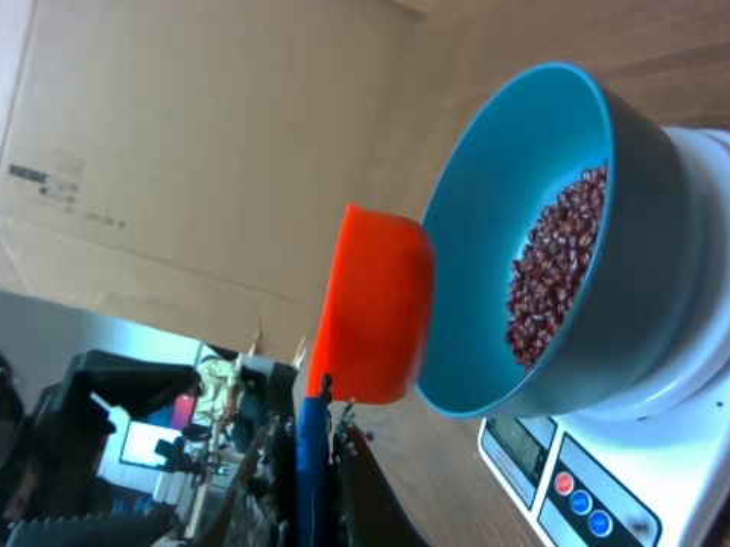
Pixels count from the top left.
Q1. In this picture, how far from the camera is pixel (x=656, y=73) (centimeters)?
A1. 31.4cm.

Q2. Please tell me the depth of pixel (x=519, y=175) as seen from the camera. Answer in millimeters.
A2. 298mm.

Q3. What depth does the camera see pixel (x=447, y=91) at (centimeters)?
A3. 66.0cm.

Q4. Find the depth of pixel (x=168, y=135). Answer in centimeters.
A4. 91.1cm.

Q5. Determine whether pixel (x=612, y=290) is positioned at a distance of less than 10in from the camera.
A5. Yes.

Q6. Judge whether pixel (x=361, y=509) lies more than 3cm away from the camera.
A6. Yes.

